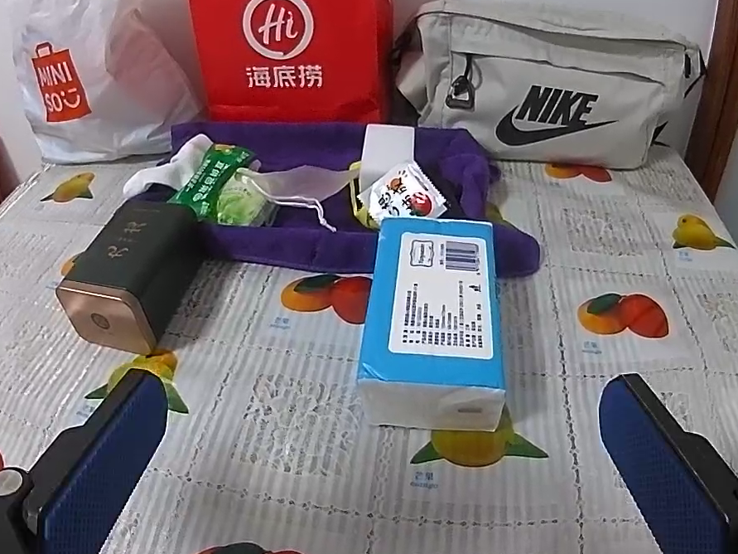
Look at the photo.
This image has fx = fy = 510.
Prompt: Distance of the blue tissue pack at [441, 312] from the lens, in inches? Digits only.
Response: 12.8

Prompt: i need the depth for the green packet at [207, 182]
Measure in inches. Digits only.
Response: 19.0

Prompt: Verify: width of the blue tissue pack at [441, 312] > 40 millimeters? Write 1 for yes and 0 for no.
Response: 1

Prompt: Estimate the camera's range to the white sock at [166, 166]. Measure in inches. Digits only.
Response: 19.2

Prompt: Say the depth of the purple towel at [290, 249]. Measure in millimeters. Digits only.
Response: 434

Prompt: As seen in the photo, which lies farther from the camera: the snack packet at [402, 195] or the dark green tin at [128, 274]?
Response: snack packet

